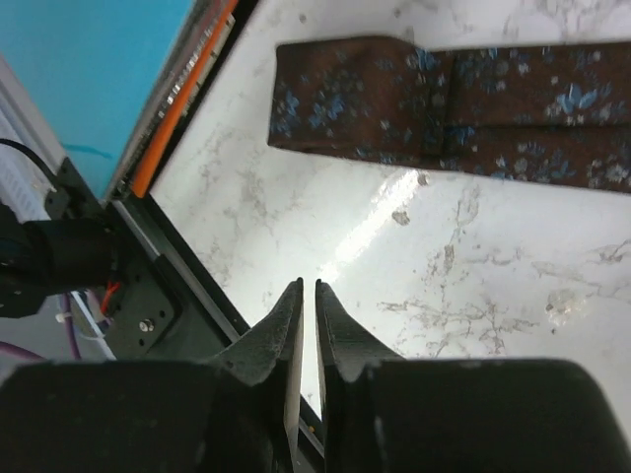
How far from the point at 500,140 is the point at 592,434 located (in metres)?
0.189

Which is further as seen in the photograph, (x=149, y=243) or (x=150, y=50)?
(x=149, y=243)

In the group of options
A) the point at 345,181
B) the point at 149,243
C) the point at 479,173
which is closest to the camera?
the point at 479,173

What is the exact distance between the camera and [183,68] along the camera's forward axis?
0.267 meters

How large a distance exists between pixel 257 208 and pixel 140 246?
13.0 centimetres

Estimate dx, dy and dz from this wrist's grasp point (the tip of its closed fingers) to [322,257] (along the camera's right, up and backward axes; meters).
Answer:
(0.008, 0.007, -0.108)

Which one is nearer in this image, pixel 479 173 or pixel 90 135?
pixel 479 173

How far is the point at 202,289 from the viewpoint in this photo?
31.3cm

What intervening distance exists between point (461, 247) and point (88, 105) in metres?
0.302

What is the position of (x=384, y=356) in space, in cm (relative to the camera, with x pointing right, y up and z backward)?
(1.4, -2.4, -7.9)

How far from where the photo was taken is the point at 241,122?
280mm

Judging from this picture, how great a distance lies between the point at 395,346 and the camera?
237 mm

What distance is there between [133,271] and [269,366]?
299 millimetres

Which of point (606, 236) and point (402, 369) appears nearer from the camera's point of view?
point (402, 369)

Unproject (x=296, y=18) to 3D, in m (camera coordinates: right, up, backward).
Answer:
(-0.012, 0.145, -0.252)

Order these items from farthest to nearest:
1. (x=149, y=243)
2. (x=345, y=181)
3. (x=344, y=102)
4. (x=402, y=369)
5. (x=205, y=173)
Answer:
(x=149, y=243), (x=205, y=173), (x=345, y=181), (x=344, y=102), (x=402, y=369)

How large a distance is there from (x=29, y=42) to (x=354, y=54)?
34.0 cm

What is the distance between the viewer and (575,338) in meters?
0.192

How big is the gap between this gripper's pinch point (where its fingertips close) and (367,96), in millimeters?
88

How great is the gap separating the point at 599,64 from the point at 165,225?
30.6 centimetres

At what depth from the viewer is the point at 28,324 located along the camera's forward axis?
431 mm

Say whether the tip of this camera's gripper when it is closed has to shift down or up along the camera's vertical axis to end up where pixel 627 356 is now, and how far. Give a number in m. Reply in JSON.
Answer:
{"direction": "down", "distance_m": 0.036}

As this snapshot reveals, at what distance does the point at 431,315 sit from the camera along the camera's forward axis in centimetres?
22.6

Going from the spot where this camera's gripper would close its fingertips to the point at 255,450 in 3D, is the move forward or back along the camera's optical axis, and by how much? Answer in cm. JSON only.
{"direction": "back", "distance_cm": 9.4}

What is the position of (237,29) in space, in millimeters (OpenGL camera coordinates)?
(-54, 148, -272)

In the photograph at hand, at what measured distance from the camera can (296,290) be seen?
0.444 ft

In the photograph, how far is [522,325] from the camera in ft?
0.666
